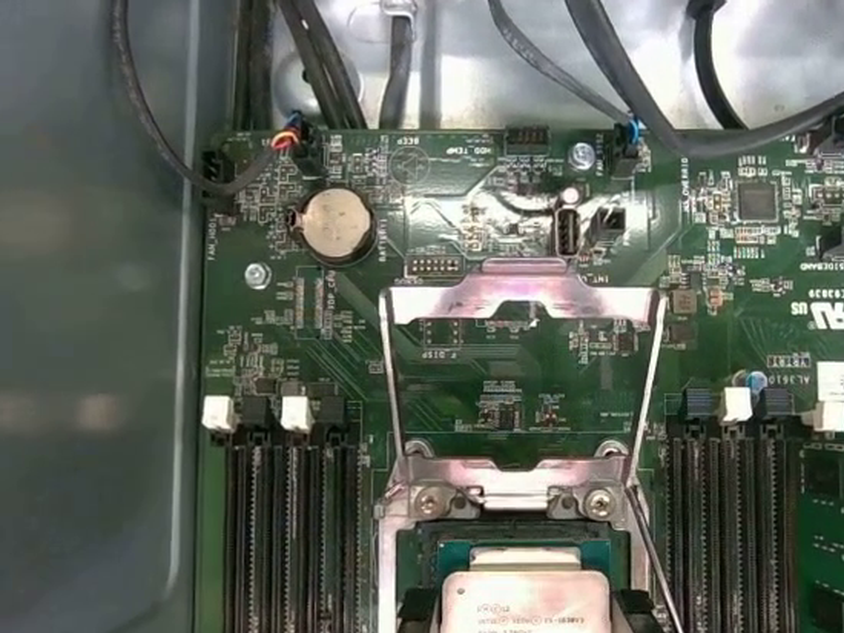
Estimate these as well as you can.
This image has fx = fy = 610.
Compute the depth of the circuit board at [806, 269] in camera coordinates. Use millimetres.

177 mm from the camera.

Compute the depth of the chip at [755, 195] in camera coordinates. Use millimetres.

178 mm from the camera.

